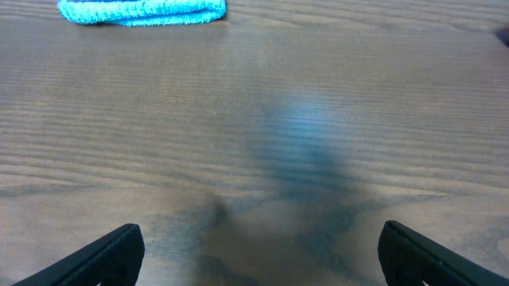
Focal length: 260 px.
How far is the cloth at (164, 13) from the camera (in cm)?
25.2
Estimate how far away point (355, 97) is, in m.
0.225
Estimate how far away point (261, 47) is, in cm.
25.3
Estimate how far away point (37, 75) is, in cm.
23.4
